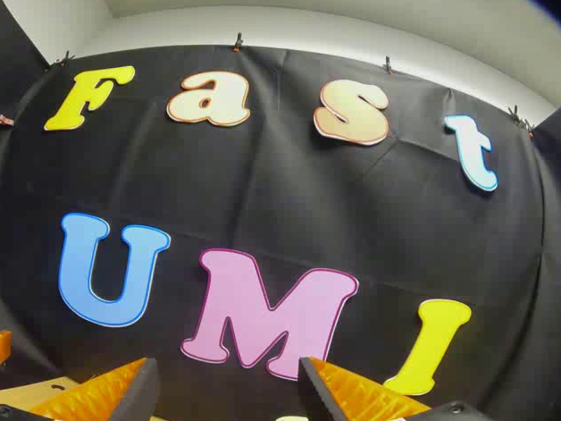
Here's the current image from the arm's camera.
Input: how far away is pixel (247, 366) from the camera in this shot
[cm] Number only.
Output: 54.6
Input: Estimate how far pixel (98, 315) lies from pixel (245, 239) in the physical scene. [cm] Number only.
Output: 42.0
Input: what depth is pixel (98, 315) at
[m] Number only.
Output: 0.548
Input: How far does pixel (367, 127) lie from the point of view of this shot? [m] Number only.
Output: 0.685
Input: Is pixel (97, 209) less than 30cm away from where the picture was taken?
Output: no
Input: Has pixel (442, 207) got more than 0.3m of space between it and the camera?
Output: yes
